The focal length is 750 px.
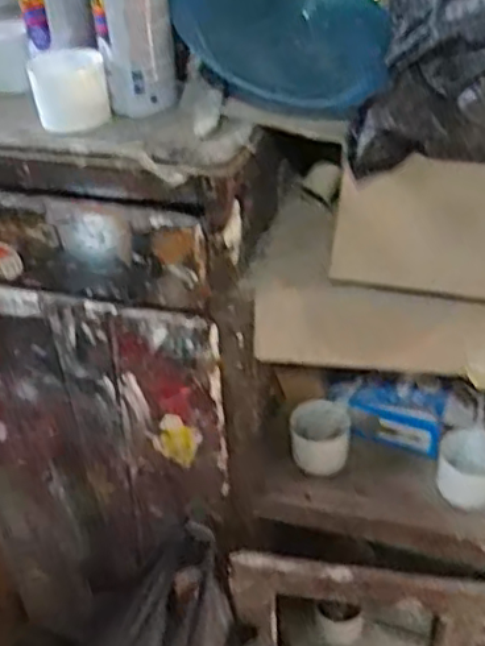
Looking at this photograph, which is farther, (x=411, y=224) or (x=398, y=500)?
(x=398, y=500)

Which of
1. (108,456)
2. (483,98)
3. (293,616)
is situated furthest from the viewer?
(293,616)

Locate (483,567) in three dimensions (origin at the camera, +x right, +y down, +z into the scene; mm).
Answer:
(250, 254, 775)

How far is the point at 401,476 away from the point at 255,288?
302 mm

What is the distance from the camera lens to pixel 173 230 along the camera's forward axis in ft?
2.02

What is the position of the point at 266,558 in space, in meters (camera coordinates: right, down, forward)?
(0.026, 0.253, 0.803)

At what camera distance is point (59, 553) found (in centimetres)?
102.5

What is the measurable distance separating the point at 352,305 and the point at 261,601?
39.4cm

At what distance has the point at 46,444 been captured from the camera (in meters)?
0.88

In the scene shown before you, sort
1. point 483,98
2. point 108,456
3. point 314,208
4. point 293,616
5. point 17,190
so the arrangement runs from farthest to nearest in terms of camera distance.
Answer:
point 293,616
point 108,456
point 314,208
point 17,190
point 483,98

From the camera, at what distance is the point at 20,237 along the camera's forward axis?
67.2 cm

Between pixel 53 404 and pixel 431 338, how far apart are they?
42.9 centimetres

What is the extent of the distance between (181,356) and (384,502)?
28.0cm

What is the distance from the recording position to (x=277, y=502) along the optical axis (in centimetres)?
83.2

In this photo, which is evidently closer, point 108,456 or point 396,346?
point 396,346

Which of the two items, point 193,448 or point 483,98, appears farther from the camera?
point 193,448

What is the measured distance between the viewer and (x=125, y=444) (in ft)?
2.70

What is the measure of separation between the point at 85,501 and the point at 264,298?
42.0 centimetres

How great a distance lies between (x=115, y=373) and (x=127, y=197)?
0.21 meters

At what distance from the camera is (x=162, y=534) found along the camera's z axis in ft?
2.96

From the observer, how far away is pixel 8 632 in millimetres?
1223

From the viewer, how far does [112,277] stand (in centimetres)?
67.6

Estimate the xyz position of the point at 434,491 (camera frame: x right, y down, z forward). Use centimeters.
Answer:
(20.9, 18.4, 81.4)
